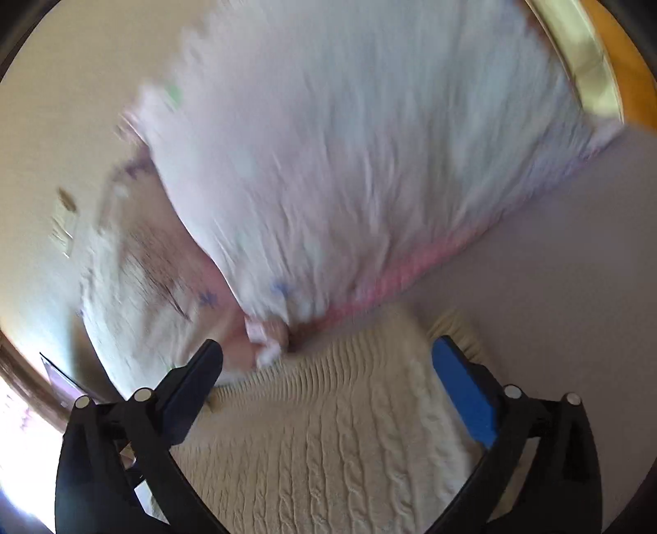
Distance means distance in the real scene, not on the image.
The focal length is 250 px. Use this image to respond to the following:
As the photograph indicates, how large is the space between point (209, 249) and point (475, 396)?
0.221 m

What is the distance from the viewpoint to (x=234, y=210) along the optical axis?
17.5 cm

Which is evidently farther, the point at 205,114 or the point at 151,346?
the point at 151,346

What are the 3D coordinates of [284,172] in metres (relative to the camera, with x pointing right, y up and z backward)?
(-0.028, 0.062, -0.151)

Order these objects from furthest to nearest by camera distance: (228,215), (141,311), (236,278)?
(141,311), (236,278), (228,215)

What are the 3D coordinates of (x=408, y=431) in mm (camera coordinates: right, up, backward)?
(48, -96, -124)

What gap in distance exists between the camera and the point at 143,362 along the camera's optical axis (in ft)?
0.966

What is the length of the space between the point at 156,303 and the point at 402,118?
0.321 metres

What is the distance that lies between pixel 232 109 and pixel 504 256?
0.221 meters

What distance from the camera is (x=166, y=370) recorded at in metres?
0.292

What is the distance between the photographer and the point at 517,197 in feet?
0.513

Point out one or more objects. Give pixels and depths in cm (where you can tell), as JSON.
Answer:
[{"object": "plain cream wall", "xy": [82, 102]}, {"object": "bright window", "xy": [16, 410]}, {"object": "floral pillow", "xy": [349, 164], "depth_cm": 14.3}, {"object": "cream knit sweater", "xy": [328, 452]}]

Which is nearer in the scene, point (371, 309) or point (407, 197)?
point (407, 197)

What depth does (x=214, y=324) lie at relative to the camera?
0.910 ft

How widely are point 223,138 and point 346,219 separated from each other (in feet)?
0.343

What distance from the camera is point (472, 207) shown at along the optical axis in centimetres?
16.2

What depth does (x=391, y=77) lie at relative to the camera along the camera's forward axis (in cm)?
11.2

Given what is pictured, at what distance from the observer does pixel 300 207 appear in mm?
163
